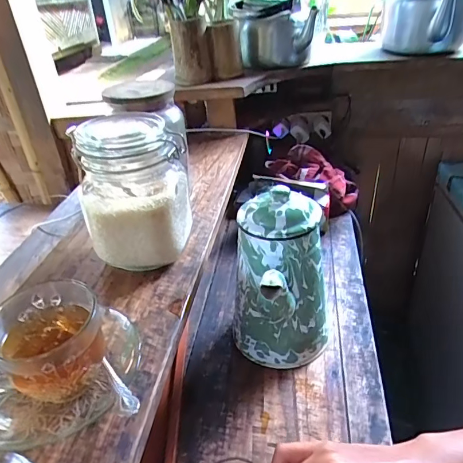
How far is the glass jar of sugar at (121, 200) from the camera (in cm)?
45.1
